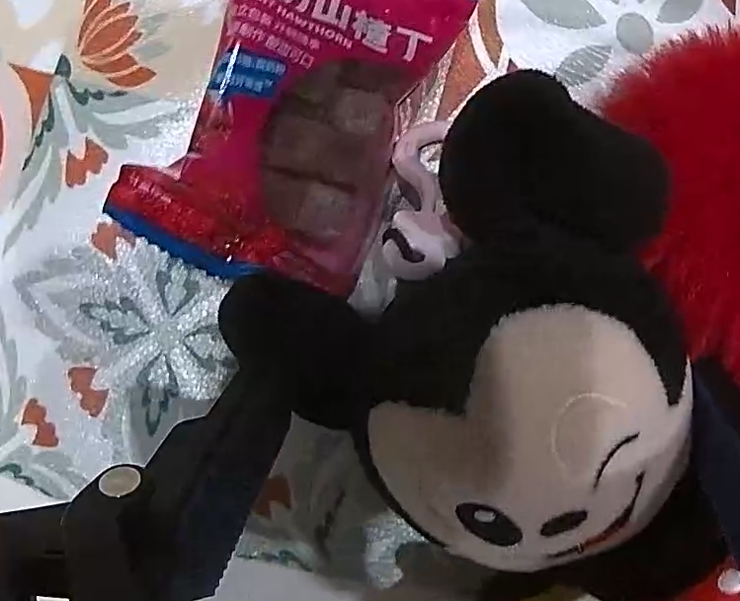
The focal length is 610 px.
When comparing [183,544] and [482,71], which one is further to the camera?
[482,71]

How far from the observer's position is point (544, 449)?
85 mm

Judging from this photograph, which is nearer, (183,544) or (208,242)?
(183,544)

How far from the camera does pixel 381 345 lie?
0.098 metres

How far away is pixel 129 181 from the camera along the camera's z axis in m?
0.105

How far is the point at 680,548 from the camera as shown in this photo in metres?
0.101

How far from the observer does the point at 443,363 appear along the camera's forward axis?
8.9cm

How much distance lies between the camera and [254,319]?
10.8 cm

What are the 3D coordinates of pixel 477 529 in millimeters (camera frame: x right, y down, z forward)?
(16, 39, 96)

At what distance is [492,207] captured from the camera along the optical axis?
0.087 metres

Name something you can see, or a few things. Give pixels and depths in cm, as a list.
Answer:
- mouse plush toy (540, 419): 8.4 cm

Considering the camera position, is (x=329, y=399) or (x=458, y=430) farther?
(x=329, y=399)

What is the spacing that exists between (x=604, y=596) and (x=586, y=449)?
0.161 feet

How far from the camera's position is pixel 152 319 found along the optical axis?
13.4 cm

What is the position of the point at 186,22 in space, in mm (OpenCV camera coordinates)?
(-46, -63, 130)

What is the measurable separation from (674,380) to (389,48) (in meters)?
0.079

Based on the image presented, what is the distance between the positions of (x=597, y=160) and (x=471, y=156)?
0.72 inches

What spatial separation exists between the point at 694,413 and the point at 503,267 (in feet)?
0.143
